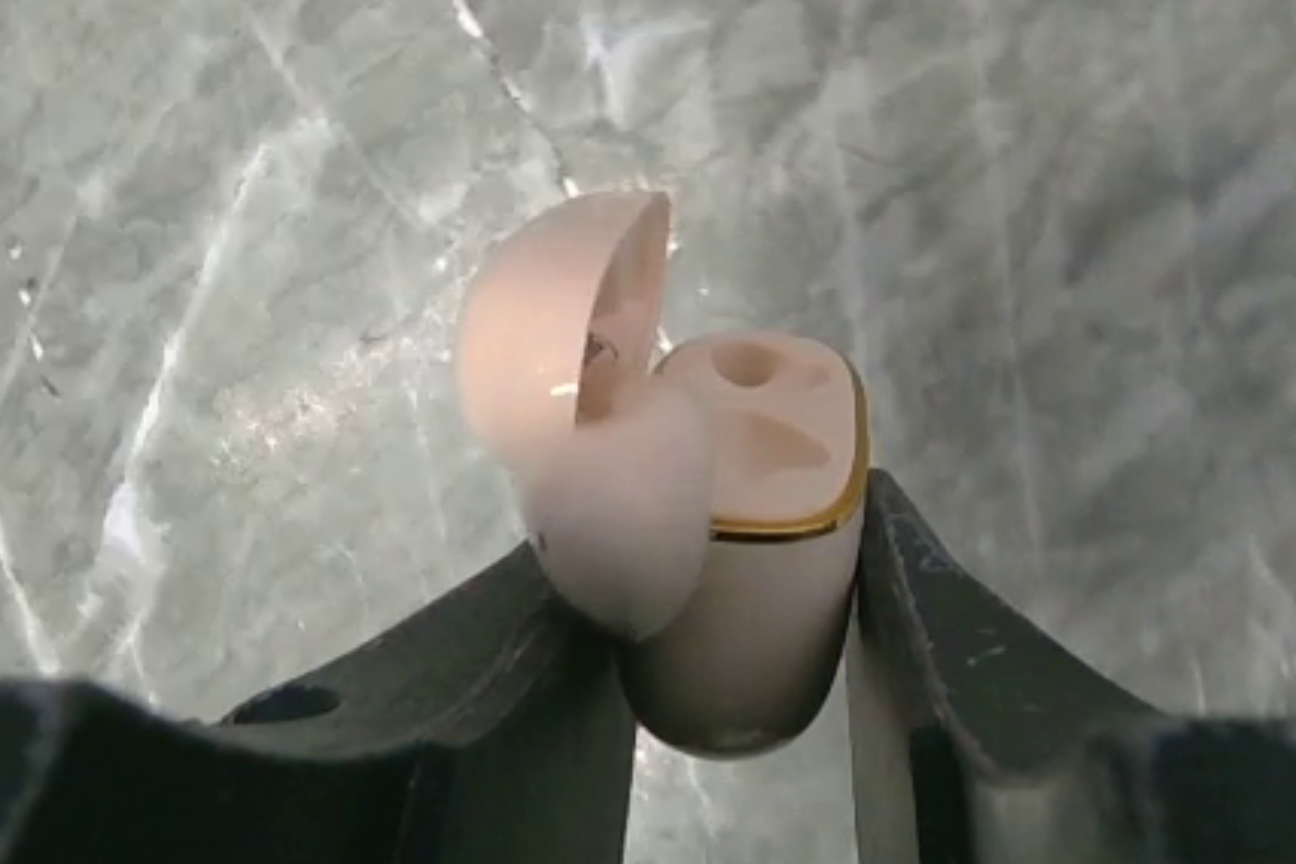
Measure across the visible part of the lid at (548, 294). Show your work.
Real size ≈ 1.7 cm
Opposite edges: (499, 245), (633, 379)
Apparent size = √((633 − 499)² + (379 − 245)²) = 190 px
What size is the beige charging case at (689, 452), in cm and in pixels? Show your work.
Real size ≈ 5.0 cm
Opposite edges: (542, 217), (830, 679)
Apparent size = √((830 − 542)² + (679 − 217)²) = 544 px
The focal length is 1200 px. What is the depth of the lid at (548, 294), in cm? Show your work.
Depth = focal length × real size ÷ apparent size = 1200 × 1.7 ÷ 190 = 10.7 cm
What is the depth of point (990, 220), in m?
0.224
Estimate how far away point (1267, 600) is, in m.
0.228
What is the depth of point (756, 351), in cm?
13.4
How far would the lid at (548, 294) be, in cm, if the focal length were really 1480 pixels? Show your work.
Depth = focal length × real size ÷ apparent size = 1480 × 1.7 ÷ 190 = 13.2 cm
